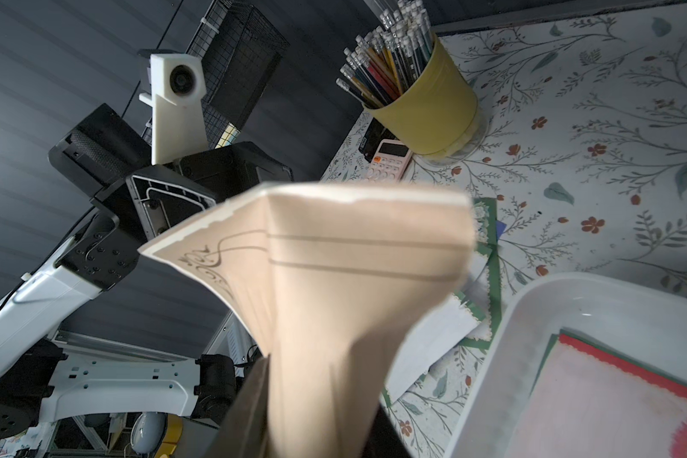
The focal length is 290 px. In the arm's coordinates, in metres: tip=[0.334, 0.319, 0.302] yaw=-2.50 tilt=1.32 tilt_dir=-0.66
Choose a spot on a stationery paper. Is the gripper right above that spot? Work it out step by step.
Stationery paper: pixel (607, 415)
Spot straight below the gripper: (563, 448)
Offset right in the picture ≈ 0.039 m
Offset up in the picture ≈ 0.017 m
Picture right, in the arm's axes = (cos(yaw), sin(yaw)) = (cos(-2.50), sin(-2.50)) = (-0.801, -0.598)
Picture up, in the arm's axes = (-sin(yaw), cos(yaw)) = (0.598, -0.801)
Move = offset right × picture right + offset up × picture up = 0.039 × (-0.801, -0.598) + 0.017 × (0.598, -0.801) = (-0.021, -0.037) m
New position = tip + move = (0.334, 0.319) + (-0.021, -0.037) = (0.313, 0.282) m
Length of the move = √((-0.021)² + (-0.037)²) = 0.043 m
Lined up (within 0.02 m)? 0.043 ≥ 0.02, so no
